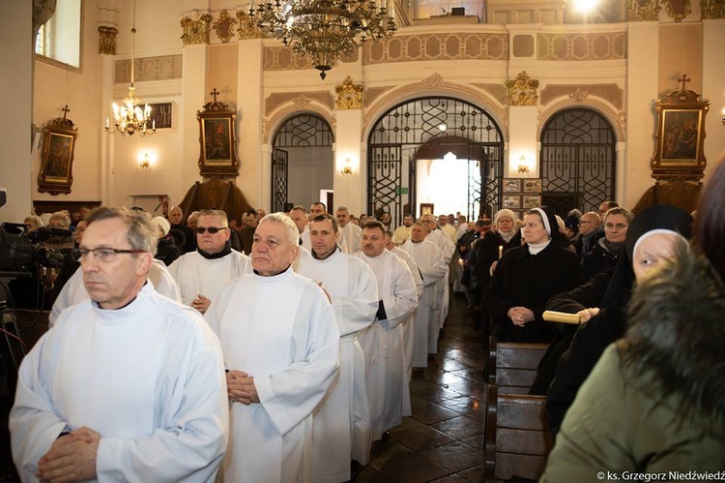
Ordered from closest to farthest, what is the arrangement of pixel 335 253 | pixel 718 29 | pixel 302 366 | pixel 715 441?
pixel 715 441
pixel 302 366
pixel 335 253
pixel 718 29

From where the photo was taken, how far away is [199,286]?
516cm

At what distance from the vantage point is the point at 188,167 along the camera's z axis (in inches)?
696

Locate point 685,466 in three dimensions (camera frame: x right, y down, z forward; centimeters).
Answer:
(60, 42, 114)

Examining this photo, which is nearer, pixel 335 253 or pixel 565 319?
pixel 565 319

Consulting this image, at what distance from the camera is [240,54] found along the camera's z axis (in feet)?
56.1

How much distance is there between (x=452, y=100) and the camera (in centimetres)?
1652

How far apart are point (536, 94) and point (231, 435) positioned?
1407cm

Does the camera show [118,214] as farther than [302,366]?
No

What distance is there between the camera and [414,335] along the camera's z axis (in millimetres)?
8406

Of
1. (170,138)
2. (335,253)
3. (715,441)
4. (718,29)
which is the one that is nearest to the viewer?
(715,441)

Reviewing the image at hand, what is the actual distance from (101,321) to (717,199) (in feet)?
7.12

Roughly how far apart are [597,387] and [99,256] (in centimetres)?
192

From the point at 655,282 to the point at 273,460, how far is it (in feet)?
8.78

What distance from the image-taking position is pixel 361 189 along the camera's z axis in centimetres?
1653

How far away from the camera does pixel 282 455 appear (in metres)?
3.38

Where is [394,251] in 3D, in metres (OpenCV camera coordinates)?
(0.41, 0.12, 7.72)

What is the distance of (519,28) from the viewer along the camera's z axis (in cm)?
1551

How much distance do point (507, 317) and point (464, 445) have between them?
52.4 inches

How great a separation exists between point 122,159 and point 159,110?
1.99 meters

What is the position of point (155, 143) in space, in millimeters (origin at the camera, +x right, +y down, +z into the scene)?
(-6300, -2967, 18578)

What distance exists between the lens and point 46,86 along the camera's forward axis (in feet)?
55.5

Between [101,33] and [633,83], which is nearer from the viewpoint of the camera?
[633,83]
